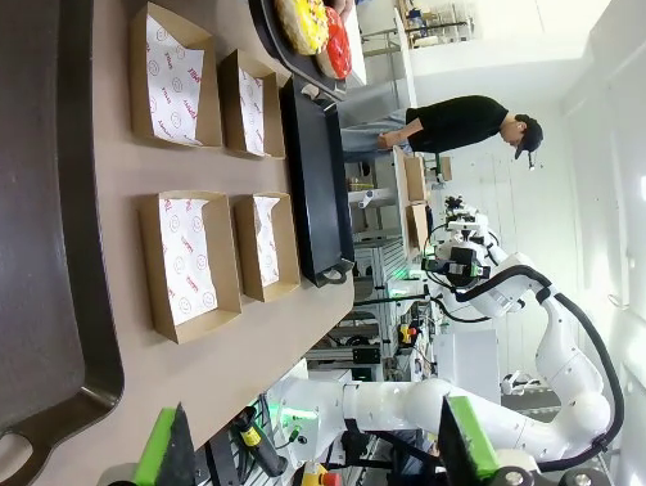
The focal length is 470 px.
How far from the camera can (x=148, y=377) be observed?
0.406 meters

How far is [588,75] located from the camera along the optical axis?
12.147 ft

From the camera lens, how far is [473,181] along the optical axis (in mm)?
4536

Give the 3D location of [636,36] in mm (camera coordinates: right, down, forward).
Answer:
(2259, -1519, 2591)

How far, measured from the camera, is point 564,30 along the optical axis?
143.03 inches

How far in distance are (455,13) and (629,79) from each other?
5.991 ft

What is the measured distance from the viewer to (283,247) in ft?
2.448

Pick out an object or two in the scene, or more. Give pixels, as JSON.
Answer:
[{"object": "red donut", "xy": [338, 45]}, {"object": "yellow donut", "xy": [302, 9]}]

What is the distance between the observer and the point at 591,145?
3873 millimetres

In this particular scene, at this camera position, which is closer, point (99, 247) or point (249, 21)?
point (99, 247)

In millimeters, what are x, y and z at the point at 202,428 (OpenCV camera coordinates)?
(-135, 205, 476)

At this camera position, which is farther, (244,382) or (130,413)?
(244,382)

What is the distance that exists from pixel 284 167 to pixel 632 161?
342.9cm

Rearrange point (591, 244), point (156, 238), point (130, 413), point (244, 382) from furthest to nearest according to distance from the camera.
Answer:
point (591, 244)
point (244, 382)
point (156, 238)
point (130, 413)

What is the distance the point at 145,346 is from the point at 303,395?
63.5 centimetres

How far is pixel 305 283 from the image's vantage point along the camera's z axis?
82.4cm

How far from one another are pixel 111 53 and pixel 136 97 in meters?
0.052

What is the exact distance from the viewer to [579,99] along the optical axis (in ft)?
13.089
